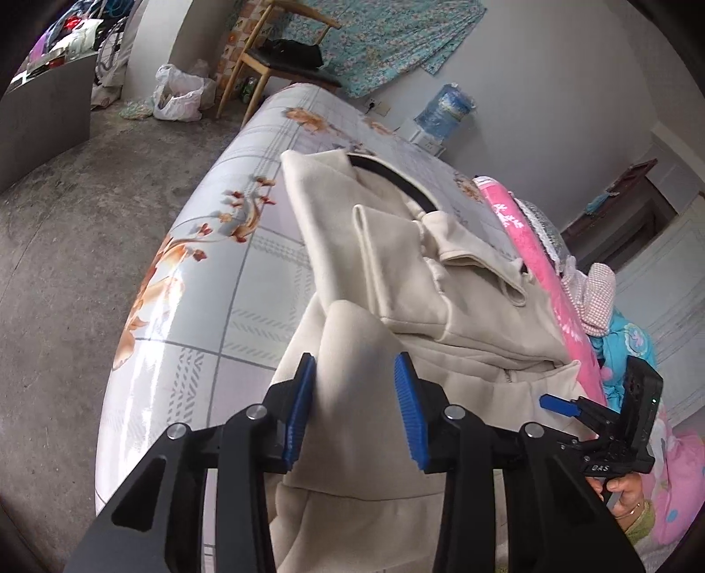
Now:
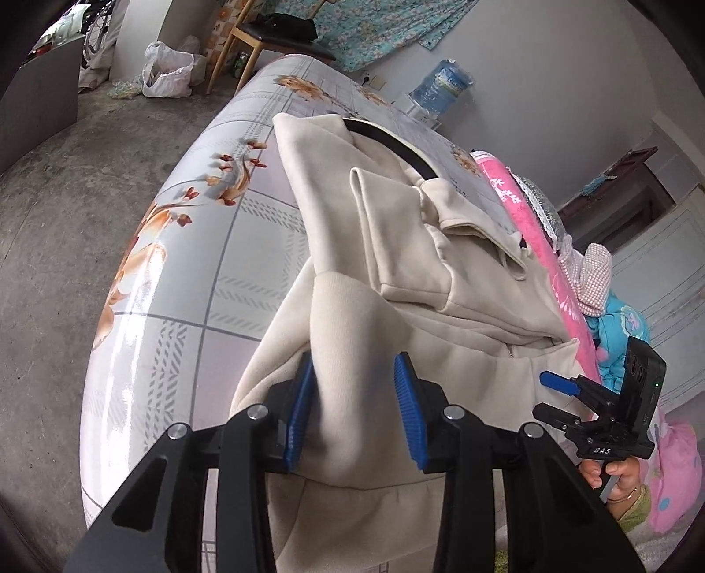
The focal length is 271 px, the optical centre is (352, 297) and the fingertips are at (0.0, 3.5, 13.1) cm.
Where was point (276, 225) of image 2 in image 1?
[285, 261]
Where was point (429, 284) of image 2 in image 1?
[427, 316]
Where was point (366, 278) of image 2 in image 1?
[368, 310]
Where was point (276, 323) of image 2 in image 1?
[287, 354]
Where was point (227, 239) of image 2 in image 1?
[239, 274]
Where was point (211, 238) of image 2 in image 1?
[225, 273]
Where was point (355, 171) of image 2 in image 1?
[358, 208]
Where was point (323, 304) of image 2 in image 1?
[329, 330]
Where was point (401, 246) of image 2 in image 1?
[400, 281]
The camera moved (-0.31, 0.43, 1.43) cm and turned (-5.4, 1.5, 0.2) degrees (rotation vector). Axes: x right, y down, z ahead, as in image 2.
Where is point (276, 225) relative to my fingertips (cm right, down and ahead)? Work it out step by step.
Match in image 1: (285, 261)
Lens distortion: too large to triangulate
Estimated depth ~ 15.8 cm
Right of the camera ~ -4.7 cm
Down from the camera ~ -4.4 cm
From the fingertips = (right, down, depth) - fingertips = (-4.7, -4.4, 15.8) - (0.0, 3.5, 13.1) = (-4.7, -7.9, 2.7) cm
If I closed now, would that point be between the fingertips? no
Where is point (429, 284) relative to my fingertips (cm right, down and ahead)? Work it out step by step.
Match in image 1: (427, 316)
Lens distortion: small
Corrected for the turn = (427, 316) rotated by (5.4, -1.5, -0.2) degrees = (419, 290)
Parallax in x = 419 - 429 = -10 px
Pixels from centre = 419 - 352 = 67 px
Depth = (focal length * move right - pixels from centre * move ahead) / parallax = (271 * (-0.31) - 67 * 1.43) / (-10) = (-84.01 - 95.81) / (-10) = -179.82 / (-10) = 18.0 cm
Right of the camera = (x - centre x) * depth / focal length = (429 - 352) * 18.0 / 271 = 5.1 cm
Down from the camera = (y - centre y) * depth / focal length = (284 - 297) * 18.0 / 271 = -0.9 cm
From the fingertips = (right, down, depth) - fingertips = (5.1, -0.9, 18.0) - (0.0, 3.5, 13.1) = (5.1, -4.4, 4.9) cm
If I closed now, would that point be between the fingertips? no
